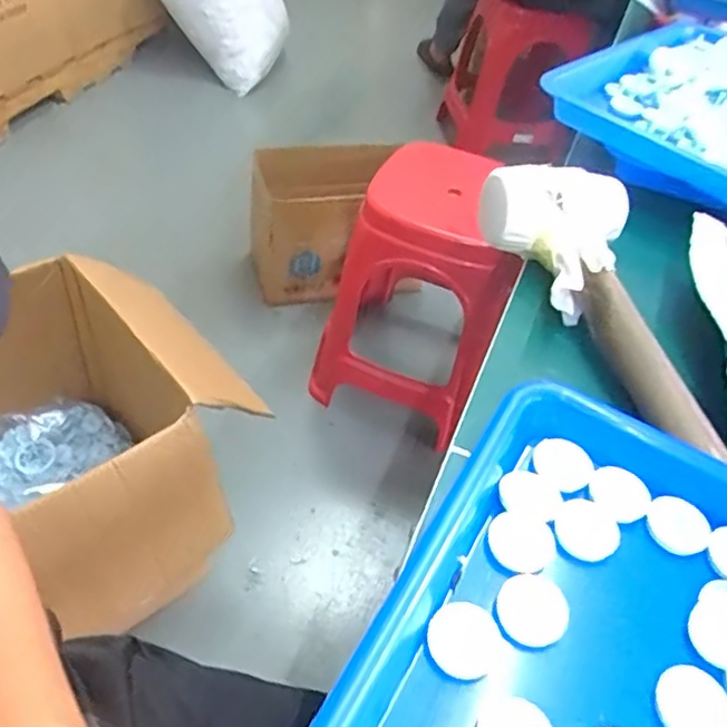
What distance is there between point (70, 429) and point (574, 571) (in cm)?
95.1

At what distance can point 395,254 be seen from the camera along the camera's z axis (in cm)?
109.6

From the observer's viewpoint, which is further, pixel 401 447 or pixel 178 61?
pixel 178 61

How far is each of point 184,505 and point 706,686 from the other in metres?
0.573

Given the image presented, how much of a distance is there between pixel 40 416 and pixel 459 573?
0.947m

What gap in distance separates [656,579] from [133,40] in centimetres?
229.1

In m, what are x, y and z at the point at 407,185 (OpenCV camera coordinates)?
(0.079, -0.318, 1.190)

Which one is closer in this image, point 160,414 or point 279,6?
point 160,414

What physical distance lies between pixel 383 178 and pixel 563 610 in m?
1.008

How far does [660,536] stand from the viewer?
33.8cm

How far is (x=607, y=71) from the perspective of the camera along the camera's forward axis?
2.336 ft

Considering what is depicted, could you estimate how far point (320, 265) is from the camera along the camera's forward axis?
1.445m

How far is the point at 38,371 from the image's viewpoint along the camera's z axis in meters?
1.083

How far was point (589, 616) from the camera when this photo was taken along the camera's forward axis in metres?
0.307

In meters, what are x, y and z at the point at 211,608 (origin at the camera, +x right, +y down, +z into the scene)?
(-0.236, 0.380, 1.035)

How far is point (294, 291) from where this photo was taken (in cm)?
149.4

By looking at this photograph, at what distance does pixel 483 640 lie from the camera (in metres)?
0.296

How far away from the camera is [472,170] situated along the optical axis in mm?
1103

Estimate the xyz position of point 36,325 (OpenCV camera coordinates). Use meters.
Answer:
(-0.511, -0.060, 1.040)

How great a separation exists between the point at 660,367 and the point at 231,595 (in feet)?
2.749

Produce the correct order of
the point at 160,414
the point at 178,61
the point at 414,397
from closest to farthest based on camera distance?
the point at 160,414
the point at 414,397
the point at 178,61

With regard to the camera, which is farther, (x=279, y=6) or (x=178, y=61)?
(x=178, y=61)

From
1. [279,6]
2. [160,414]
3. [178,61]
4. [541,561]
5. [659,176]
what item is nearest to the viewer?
[541,561]
